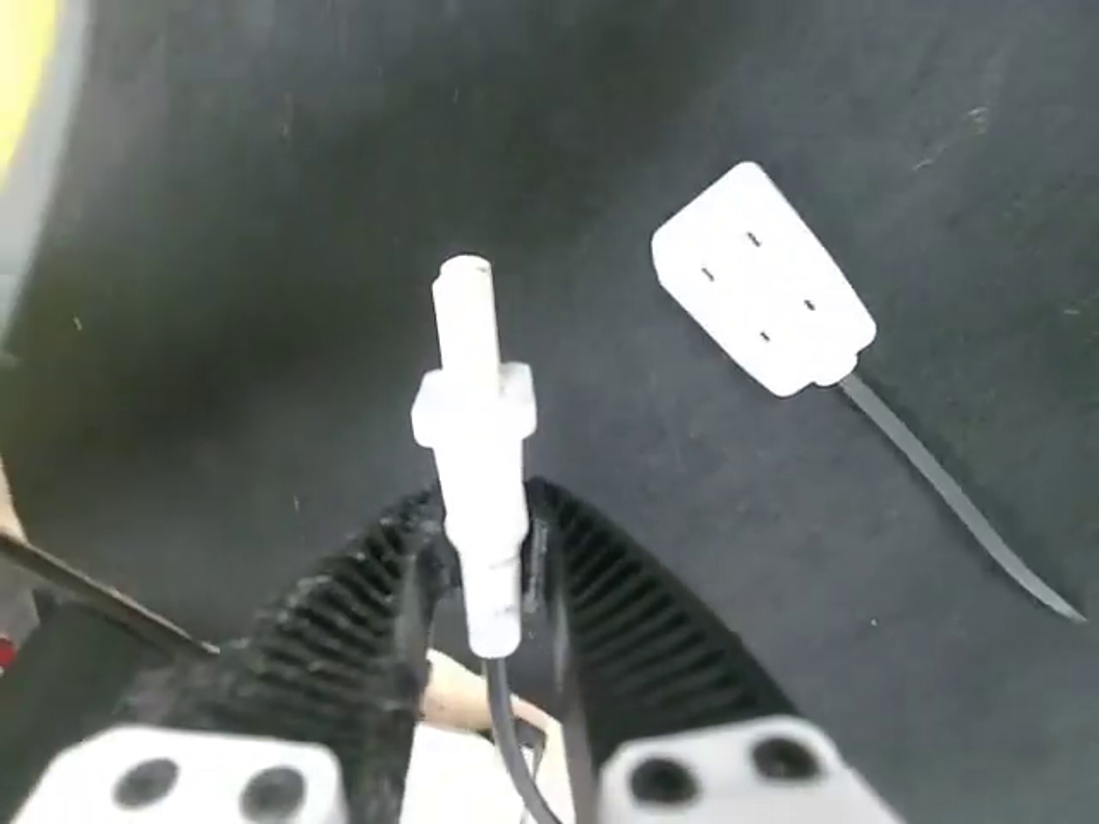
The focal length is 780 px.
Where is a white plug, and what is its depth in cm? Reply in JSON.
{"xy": [739, 258], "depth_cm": 17.1}
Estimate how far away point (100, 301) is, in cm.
20.3
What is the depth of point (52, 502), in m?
0.239
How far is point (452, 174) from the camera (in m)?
0.181
